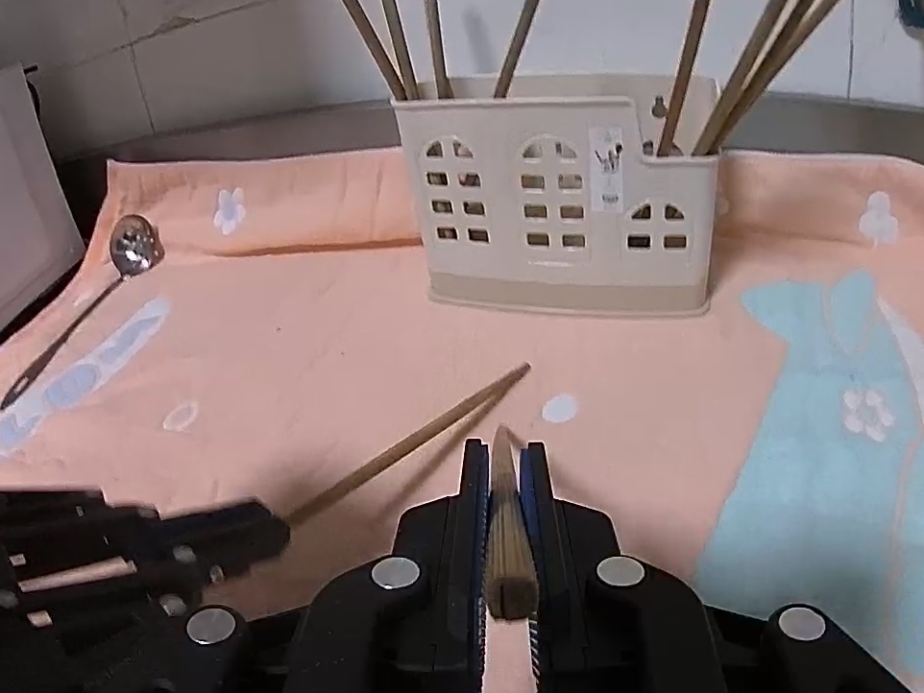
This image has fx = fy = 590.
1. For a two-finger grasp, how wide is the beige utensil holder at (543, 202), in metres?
0.188
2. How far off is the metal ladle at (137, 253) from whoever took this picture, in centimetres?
51.9
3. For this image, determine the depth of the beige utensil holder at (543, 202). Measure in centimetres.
34.4
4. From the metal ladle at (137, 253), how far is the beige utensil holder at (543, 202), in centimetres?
42.8
